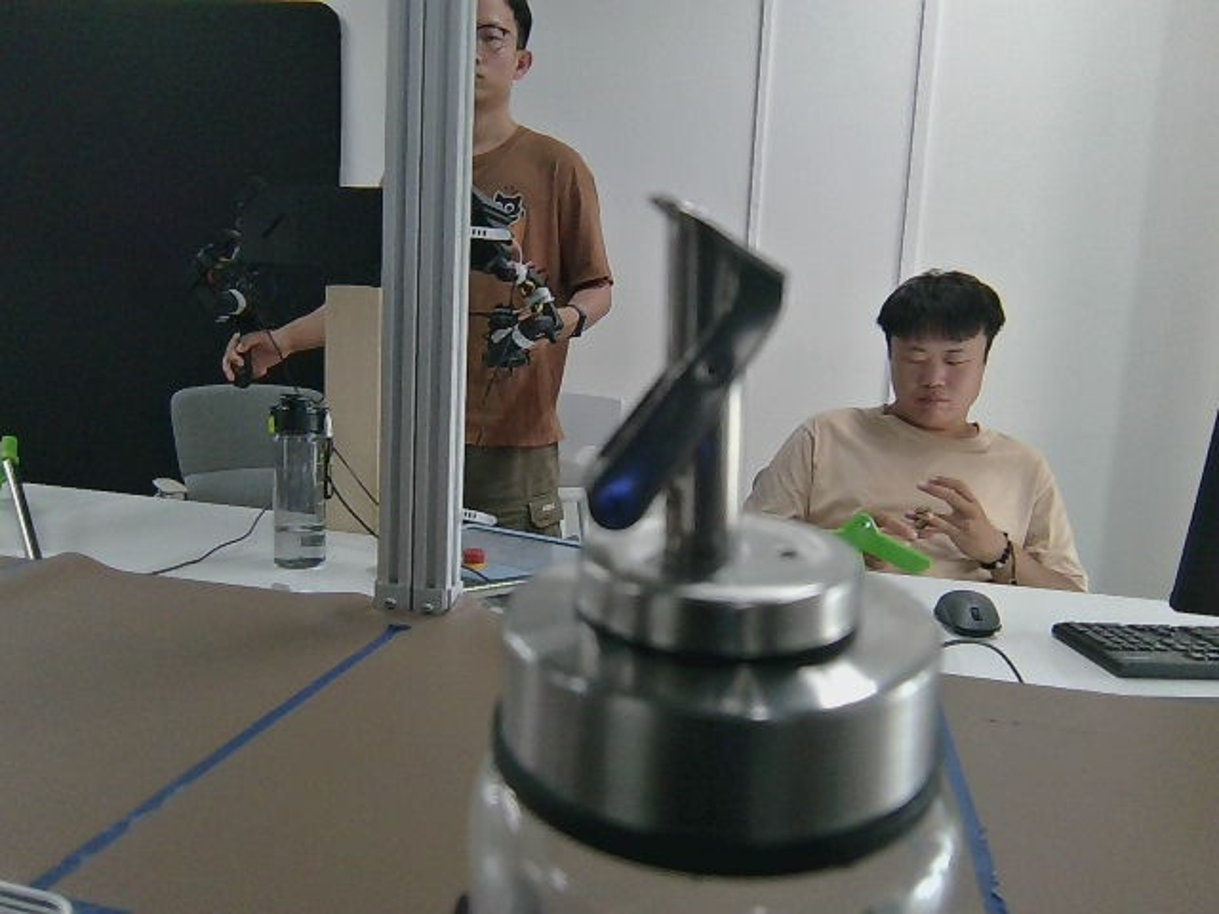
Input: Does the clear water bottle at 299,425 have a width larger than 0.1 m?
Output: No
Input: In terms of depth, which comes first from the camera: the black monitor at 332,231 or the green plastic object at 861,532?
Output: green plastic object
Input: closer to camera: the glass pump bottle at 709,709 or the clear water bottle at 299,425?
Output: glass pump bottle
